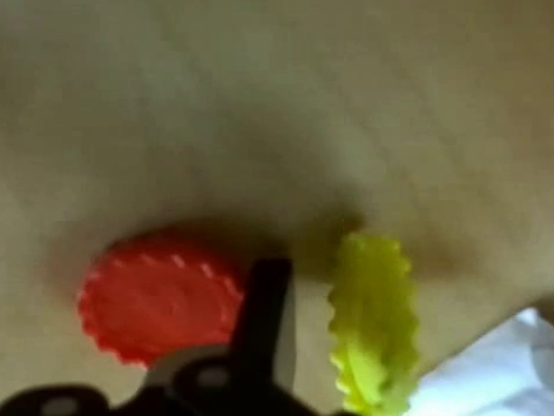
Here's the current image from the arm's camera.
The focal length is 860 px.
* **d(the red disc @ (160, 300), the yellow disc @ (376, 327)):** 4 cm.
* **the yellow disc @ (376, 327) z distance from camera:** 15 cm.
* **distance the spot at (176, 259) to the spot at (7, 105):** 4 cm.
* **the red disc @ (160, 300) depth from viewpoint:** 16 cm.
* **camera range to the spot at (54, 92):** 14 cm.
